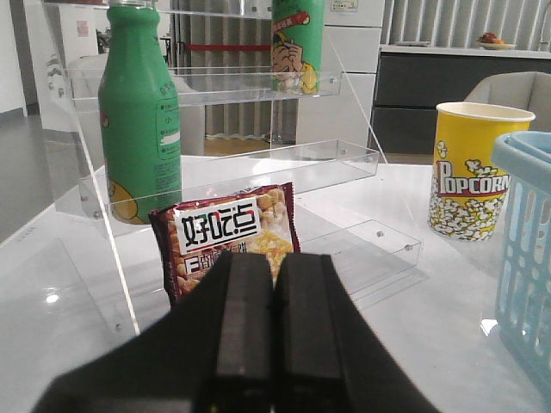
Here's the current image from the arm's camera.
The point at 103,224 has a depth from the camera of 0.34 m.
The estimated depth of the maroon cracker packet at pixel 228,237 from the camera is 0.37 m.
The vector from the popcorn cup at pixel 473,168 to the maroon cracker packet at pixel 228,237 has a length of 0.35 m.
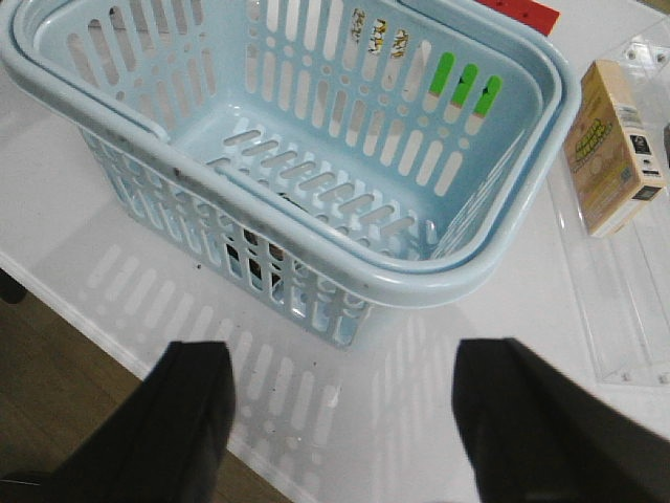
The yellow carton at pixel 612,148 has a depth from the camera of 0.46 m.
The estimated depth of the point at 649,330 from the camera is 0.45 m.
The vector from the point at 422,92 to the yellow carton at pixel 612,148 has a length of 0.19 m.
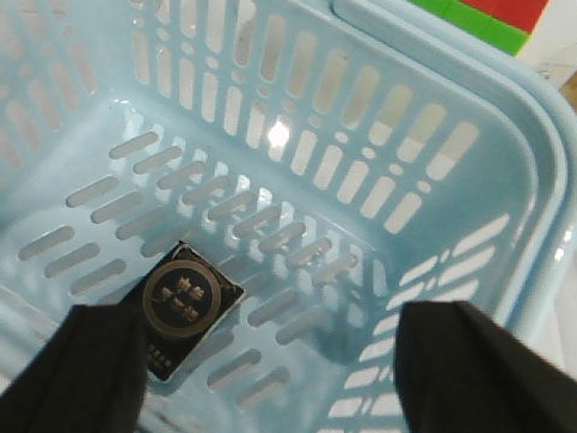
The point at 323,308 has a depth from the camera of 0.40 m.
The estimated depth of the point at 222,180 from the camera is 0.43 m.
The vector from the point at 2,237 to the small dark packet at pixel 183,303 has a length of 0.13 m.
